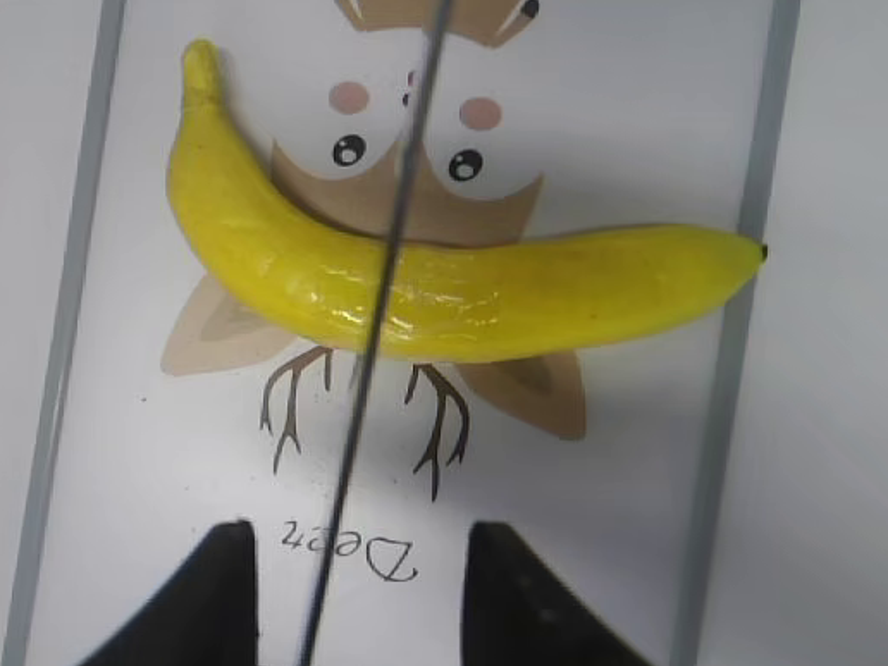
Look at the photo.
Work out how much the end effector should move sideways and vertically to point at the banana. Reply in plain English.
For the TCP to aim directly at the banana, the required in-plane correction is 4.9 centimeters right and 0.6 centimeters up.
